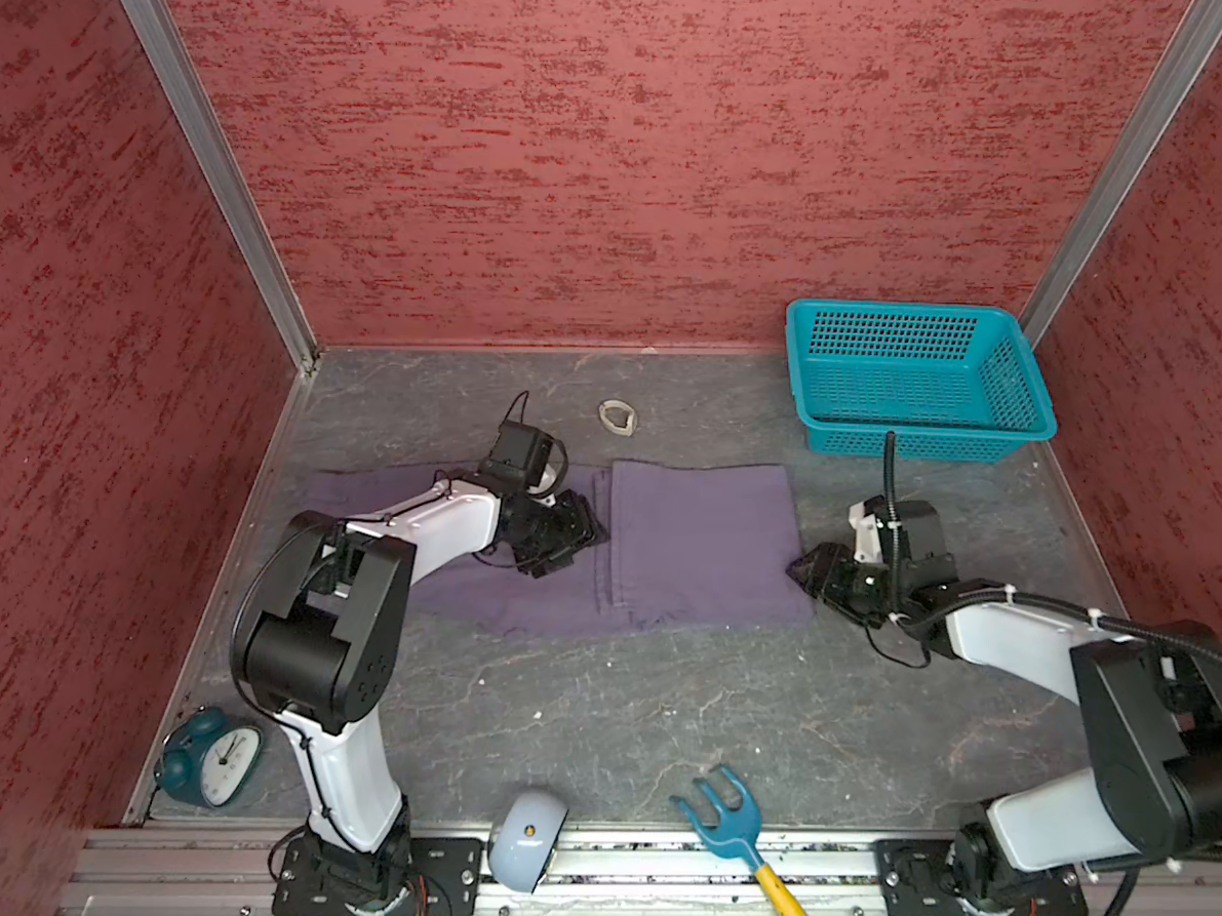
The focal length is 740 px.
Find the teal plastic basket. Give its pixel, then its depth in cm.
(961, 384), 122.9 cm
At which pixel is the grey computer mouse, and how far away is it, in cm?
(527, 831), 69.6 cm
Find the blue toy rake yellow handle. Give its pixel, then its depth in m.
(737, 831), 0.767 m
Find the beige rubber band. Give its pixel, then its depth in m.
(630, 428), 1.114 m
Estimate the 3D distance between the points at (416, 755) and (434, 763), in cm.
2.5
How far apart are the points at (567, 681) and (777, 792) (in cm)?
26.5
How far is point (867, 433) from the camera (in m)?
1.135
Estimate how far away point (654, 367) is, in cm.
122.9
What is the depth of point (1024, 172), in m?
1.024
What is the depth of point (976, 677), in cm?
89.8
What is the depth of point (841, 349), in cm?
121.4
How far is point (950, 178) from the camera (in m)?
1.022
